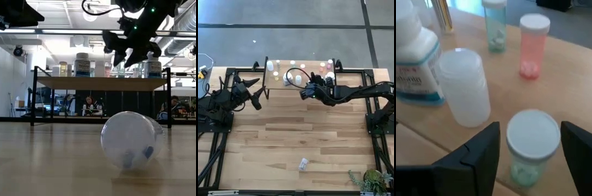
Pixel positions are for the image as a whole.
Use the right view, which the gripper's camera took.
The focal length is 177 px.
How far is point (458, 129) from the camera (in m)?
0.154
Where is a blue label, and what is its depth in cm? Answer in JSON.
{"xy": [396, 60], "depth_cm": 12.4}
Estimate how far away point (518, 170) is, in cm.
11.4
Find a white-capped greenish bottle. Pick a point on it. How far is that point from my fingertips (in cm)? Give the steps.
Where the fingertips would meet: at (533, 128), depth: about 10.9 cm
White-capped greenish bottle: at (533, 147), depth: about 8.2 cm
Ahead = object depth - fingertip depth = 8.2 - 10.9 = -2.7 cm
Right of the fingertips: about -0.3 cm
Down from the fingertips: about 0.4 cm
Distance = sqrt(ahead^2 + right^2 + down^2) = sqrt((-2.7)^2 + (-0.3)^2 + 0.4^2) = 2.7 cm
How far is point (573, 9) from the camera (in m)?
2.509
